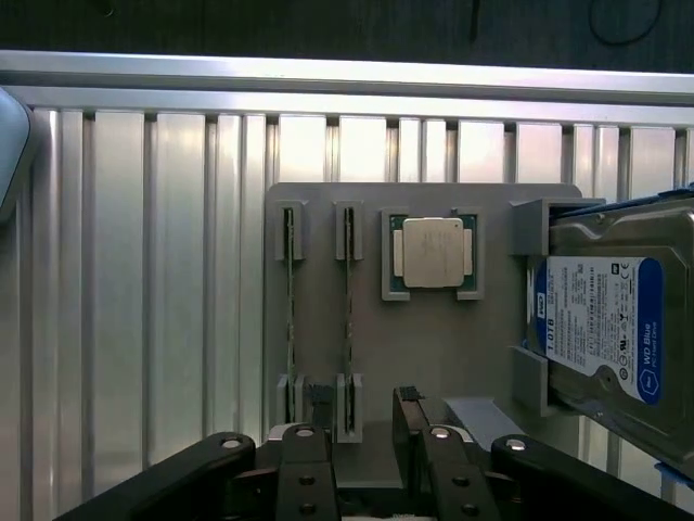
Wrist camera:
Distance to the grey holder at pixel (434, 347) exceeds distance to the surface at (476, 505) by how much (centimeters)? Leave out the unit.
20.4

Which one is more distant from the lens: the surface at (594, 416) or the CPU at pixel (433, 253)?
CPU at pixel (433, 253)

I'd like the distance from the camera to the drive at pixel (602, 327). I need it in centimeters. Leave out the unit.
19.8

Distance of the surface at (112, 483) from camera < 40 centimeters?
yes

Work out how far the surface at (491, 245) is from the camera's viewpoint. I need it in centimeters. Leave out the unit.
28.0

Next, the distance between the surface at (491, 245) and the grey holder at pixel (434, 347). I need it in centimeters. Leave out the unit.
7.7

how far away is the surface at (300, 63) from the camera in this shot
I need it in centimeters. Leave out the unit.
28.2

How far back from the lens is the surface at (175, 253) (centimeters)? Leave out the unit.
28.1

